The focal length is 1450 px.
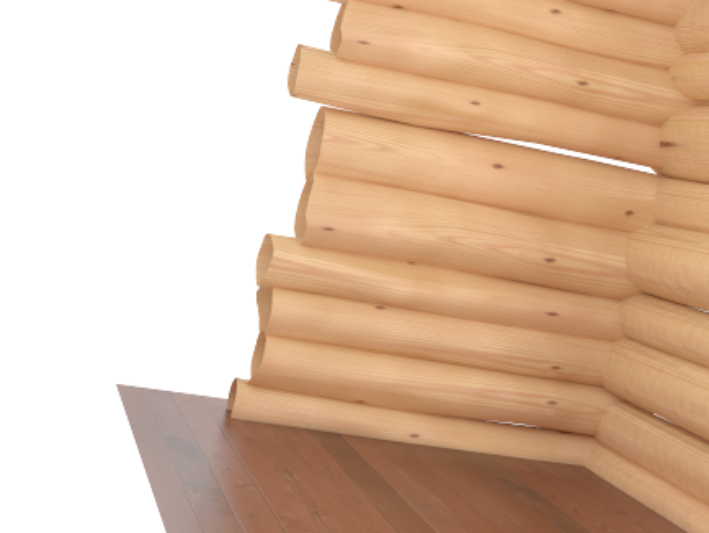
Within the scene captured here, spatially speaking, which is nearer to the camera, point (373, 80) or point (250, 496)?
point (250, 496)

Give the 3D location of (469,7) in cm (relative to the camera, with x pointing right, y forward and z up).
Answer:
(72, 894, 161)

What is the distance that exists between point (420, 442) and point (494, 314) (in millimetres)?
925

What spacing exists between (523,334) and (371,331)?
101 cm

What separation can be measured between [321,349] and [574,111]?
7.27 feet

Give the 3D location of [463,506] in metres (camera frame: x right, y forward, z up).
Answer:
(0.57, 7.61, -1.25)

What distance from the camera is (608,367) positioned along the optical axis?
9364 millimetres

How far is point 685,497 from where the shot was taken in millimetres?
8168

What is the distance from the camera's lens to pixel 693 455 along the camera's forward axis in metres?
8.18

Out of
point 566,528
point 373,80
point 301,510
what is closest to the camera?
point 301,510

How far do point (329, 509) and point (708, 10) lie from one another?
4023 millimetres

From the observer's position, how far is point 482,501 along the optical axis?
782cm

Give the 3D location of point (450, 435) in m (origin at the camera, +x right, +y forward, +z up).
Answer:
(0.61, 9.22, -1.07)

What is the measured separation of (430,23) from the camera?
8.91m

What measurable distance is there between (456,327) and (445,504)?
1.83m

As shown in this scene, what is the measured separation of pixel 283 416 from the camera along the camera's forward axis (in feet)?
29.5

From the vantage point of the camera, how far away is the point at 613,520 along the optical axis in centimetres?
790

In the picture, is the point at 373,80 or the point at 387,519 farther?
the point at 373,80

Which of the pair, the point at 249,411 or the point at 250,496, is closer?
the point at 250,496

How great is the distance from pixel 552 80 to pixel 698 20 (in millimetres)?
993

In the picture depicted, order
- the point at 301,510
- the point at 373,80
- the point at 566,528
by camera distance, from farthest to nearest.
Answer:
the point at 373,80 → the point at 566,528 → the point at 301,510

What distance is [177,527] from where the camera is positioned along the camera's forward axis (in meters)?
6.25

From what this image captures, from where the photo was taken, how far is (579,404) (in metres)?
9.37
